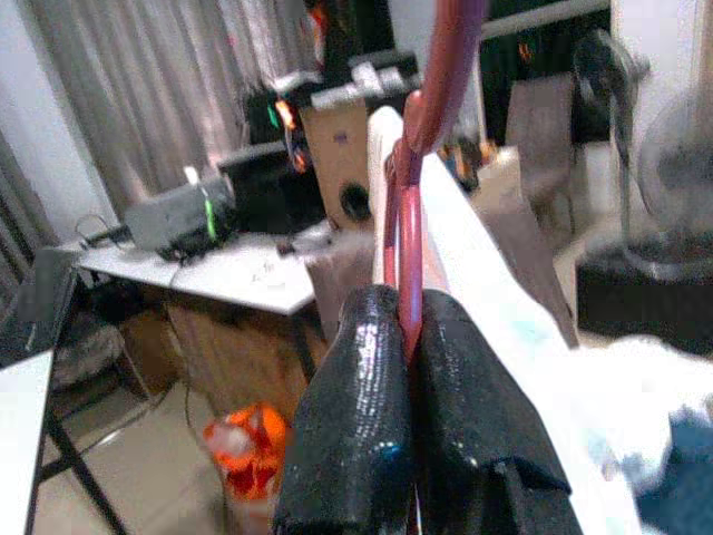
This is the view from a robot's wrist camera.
Input: The spot at column 25, row 409 and the spot at column 456, row 70: which is further from the camera?
Output: the spot at column 25, row 409
Input: The spot at column 402, row 283 and the spot at column 539, row 448: which is further from the camera?
Output: the spot at column 402, row 283
Input: The spot at column 648, row 495 and the spot at column 247, row 493: which is further from the camera?
Output: the spot at column 247, row 493
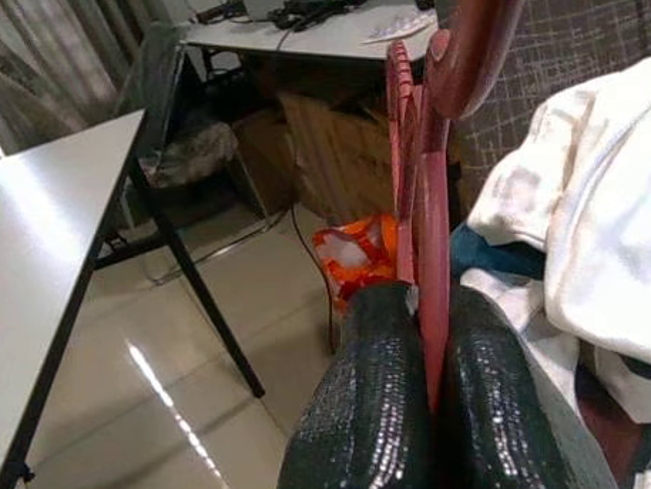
Input: The spot at column 647, row 111 and the spot at column 544, row 381: which is further from the camera?
Output: the spot at column 647, row 111
Input: The spot at column 429, row 391 and the spot at column 19, row 377: which is further from the camera?
Output: the spot at column 19, row 377
Input: The spot at column 646, row 47 and the spot at column 489, row 40: which is further from the camera?
Output: the spot at column 646, row 47
